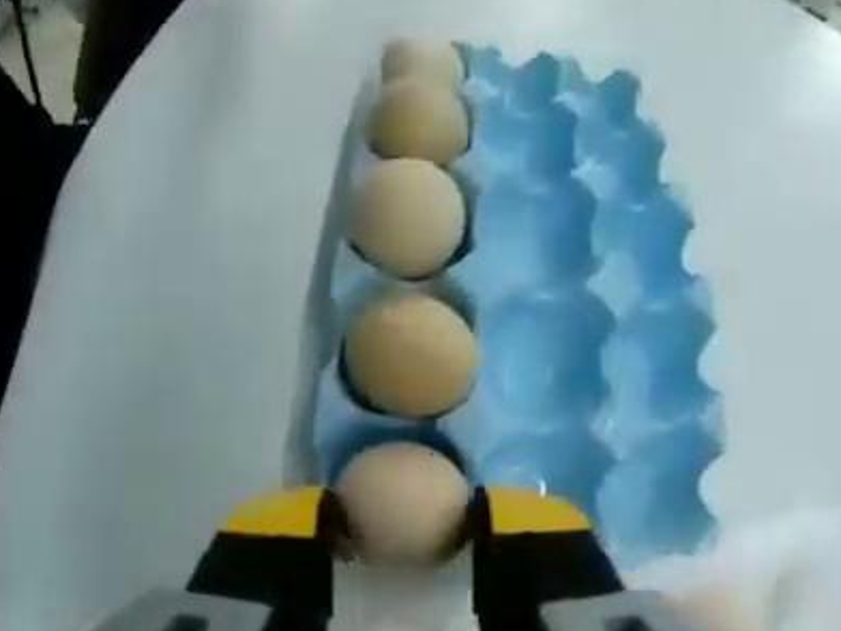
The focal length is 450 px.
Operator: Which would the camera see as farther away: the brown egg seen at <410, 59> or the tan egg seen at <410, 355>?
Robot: the brown egg
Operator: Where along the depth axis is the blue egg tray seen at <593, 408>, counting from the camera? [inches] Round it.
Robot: approximately 5 inches
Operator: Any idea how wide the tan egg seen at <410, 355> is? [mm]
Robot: approximately 39 millimeters
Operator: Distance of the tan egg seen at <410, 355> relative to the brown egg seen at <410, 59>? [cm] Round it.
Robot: approximately 14 centimeters
